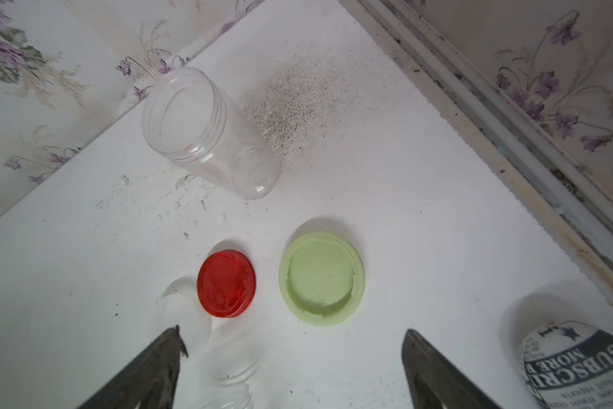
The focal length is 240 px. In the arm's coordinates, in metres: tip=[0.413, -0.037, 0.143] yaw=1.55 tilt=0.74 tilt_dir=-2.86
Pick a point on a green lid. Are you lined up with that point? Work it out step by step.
Green lid: at (321, 273)
Going straight down, the gripper lands at: (329, 302)
Offset right in the picture ≈ -0.007 m
Offset up in the picture ≈ 0.024 m
Picture right, in the arm's axes = (cos(yaw), sin(yaw)) = (cos(1.55), sin(1.55)) = (0.021, 1.000)
Picture up, in the arm's axes = (-sin(yaw), cos(yaw)) = (-1.000, 0.021)
Move = offset right × picture right + offset up × picture up = -0.007 × (0.021, 1.000) + 0.024 × (-1.000, 0.021) = (-0.024, -0.006) m
New position = tip + move = (0.413, -0.037) + (-0.024, -0.006) = (0.389, -0.043) m
Distance to move = √((-0.024)² + (-0.006)²) = 0.025 m
Lined up (within 0.02 m)? 0.025 ≥ 0.02, so no
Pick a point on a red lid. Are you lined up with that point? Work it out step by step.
Red lid: at (225, 283)
Going straight down, the gripper lands at: (329, 302)
Offset right in the picture ≈ -0.104 m
Offset up in the picture ≈ 0.013 m
Picture right, in the arm's axes = (cos(yaw), sin(yaw)) = (cos(1.55), sin(1.55)) = (0.021, 1.000)
Picture up, in the arm's axes = (-sin(yaw), cos(yaw)) = (-1.000, 0.021)
Move = offset right × picture right + offset up × picture up = -0.104 × (0.021, 1.000) + 0.013 × (-1.000, 0.021) = (-0.015, -0.104) m
New position = tip + move = (0.413, -0.037) + (-0.015, -0.104) = (0.398, -0.141) m
Distance to move = √((-0.015)² + (-0.104)²) = 0.105 m
Lined up (within 0.02 m)? 0.105 ≥ 0.02, so no
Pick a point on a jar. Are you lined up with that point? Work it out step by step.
Jar: at (197, 129)
Going straight down, the gripper lands at: (329, 302)
Offset right in the picture ≈ -0.073 m
Offset up in the picture ≈ 0.113 m
Picture right, in the arm's axes = (cos(yaw), sin(yaw)) = (cos(1.55), sin(1.55)) = (0.021, 1.000)
Picture up, in the arm's axes = (-sin(yaw), cos(yaw)) = (-1.000, 0.021)
Move = offset right × picture right + offset up × picture up = -0.073 × (0.021, 1.000) + 0.113 × (-1.000, 0.021) = (-0.115, -0.071) m
New position = tip + move = (0.413, -0.037) + (-0.115, -0.071) = (0.298, -0.108) m
Distance to move = √((-0.115)² + (-0.071)²) = 0.135 m
Lined up (within 0.02 m)? 0.135 ≥ 0.02, so no
